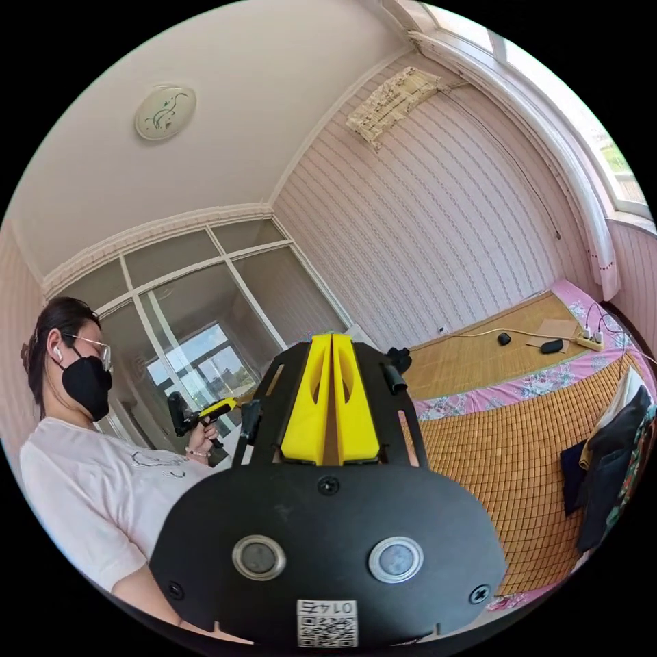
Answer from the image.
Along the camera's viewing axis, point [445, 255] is 1.49 m out.
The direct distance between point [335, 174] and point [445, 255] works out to 1.45 m.
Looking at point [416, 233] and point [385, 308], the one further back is point [385, 308].
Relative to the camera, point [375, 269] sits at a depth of 1.98 m.
